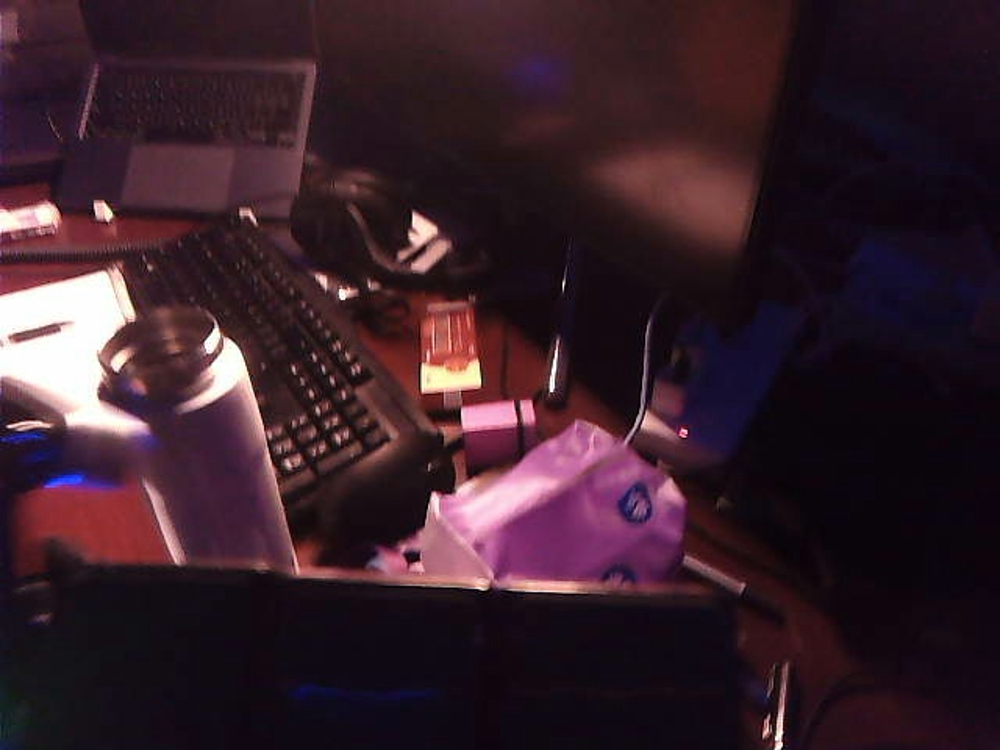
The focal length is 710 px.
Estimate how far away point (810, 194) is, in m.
0.899
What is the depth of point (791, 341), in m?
0.630
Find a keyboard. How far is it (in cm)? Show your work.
Position in the image: (235, 108)
Opposite edges: (90, 102), (299, 109)
Apparent size = √((299 − 90)² + (109 − 102)²) = 209 px
Real size ≈ 27.7 cm
Depth = focal length × real size / apparent size = 710 × 27.7 / 209 = 94.1 cm
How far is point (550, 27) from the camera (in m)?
0.507
